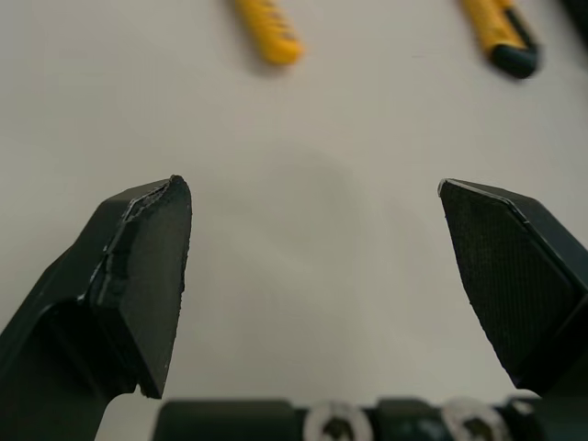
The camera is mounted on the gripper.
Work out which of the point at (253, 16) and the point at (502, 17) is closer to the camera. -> point at (253, 16)
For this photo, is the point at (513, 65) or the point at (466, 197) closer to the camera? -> point at (466, 197)
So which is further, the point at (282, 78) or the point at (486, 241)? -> point at (282, 78)
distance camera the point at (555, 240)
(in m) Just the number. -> 0.061
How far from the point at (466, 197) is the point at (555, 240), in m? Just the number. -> 0.026
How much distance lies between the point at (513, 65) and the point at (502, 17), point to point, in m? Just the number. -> 0.040
